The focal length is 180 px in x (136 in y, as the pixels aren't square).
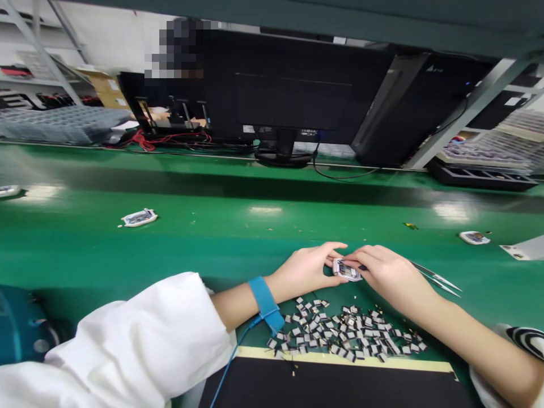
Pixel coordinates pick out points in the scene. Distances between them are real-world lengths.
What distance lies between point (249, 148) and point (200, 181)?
0.254 m

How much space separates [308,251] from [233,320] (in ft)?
0.428

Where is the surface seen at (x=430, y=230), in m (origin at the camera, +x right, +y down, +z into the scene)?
(0.349, 0.078, 0.371)

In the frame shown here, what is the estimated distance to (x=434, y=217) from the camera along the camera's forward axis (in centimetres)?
44.3

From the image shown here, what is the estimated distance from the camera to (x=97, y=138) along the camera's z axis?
1.844ft

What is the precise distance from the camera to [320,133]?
55.7 cm

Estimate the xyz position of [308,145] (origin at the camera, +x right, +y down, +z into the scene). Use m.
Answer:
(0.136, -0.285, 0.648)

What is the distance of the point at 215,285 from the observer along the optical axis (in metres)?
0.252

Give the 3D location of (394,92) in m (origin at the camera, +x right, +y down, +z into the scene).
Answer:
(0.333, -0.402, 0.475)

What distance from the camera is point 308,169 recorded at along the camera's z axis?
0.604m

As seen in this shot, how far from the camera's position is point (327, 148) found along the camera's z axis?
2.167ft

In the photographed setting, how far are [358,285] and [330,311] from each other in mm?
66

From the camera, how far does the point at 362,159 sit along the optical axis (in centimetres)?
61.2

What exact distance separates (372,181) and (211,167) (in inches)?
21.49

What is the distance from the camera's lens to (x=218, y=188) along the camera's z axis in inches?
28.36

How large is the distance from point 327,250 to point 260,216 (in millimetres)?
192

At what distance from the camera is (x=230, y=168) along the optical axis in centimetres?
63.8

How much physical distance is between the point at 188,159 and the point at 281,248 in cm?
51.7
